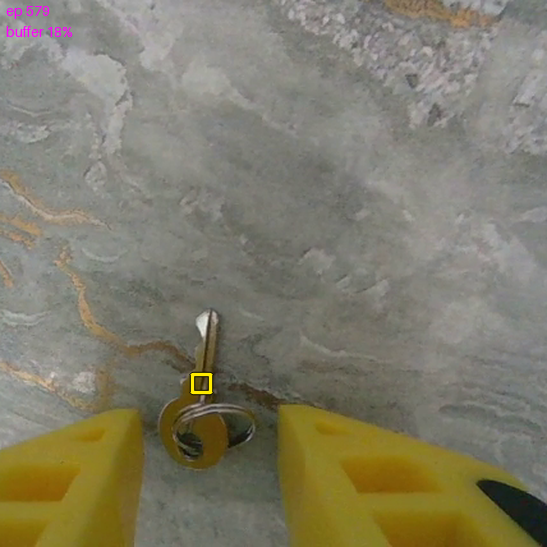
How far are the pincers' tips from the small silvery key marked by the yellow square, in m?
0.009 m.
